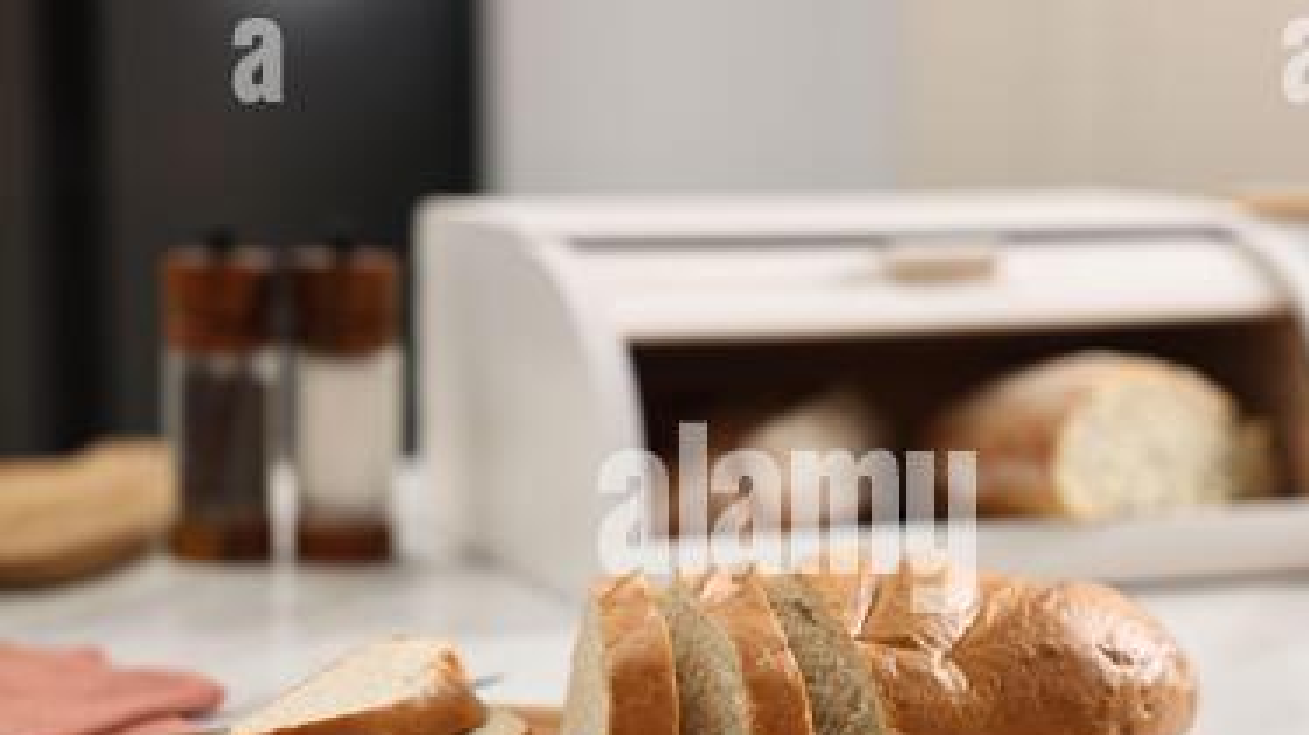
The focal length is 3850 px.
(1) I want to know how far the glass pepper shaker at column 222, row 397 is from the camera. (in m) Leave out the unit.
Solution: 1.78
(2) I want to know how far the surface at column 1069, row 421 is from the camera. (in m) Leave out the unit.
Solution: 1.71
(3) I want to know how far the surface at column 1076, row 628 is from the camera. (in m) Leave out the unit.
Solution: 1.37
(4) I want to know how far the surface at column 1181, row 400 is from the camera. (in m) Leave out the unit.
Solution: 1.74
(5) I want to know how far the surface at column 638, row 481 is from the camera. (in m) Leave out the unit.
Solution: 1.64
